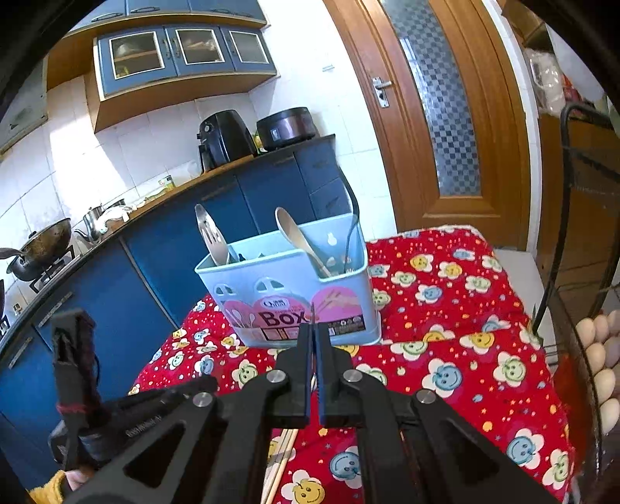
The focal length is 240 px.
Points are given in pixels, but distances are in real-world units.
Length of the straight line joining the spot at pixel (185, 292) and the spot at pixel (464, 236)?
That's roughly 75.7 cm.
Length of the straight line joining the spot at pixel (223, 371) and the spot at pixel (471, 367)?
That's roughly 29.1 cm.
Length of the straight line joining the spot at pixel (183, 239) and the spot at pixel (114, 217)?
That's roughly 23.9 cm.
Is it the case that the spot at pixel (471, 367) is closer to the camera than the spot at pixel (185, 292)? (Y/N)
Y
